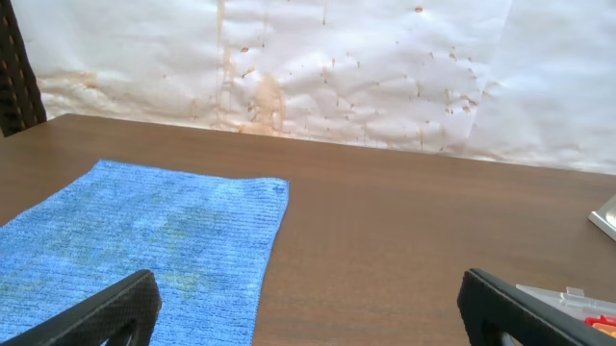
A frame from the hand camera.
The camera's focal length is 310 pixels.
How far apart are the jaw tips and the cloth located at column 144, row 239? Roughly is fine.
30 centimetres

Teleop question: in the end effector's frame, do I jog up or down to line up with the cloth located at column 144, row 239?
down

